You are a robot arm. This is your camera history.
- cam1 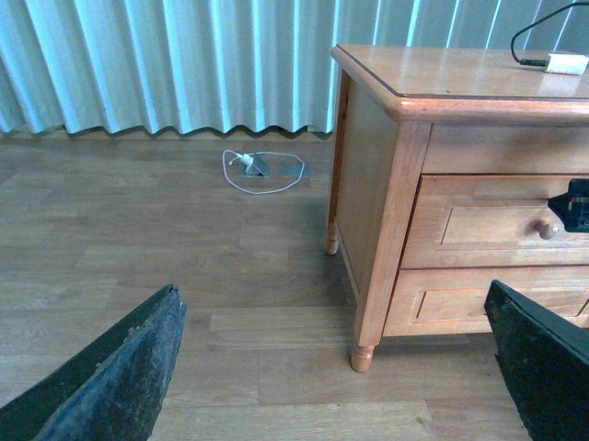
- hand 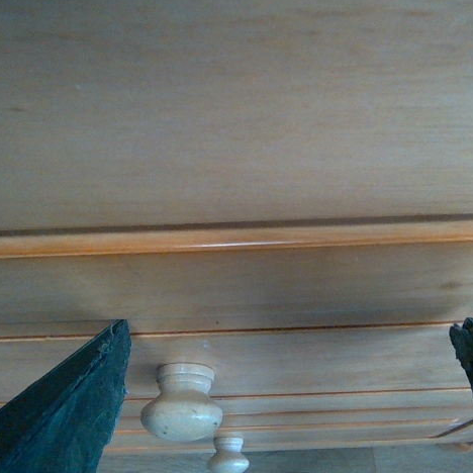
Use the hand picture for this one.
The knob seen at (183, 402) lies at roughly four inches from the camera.
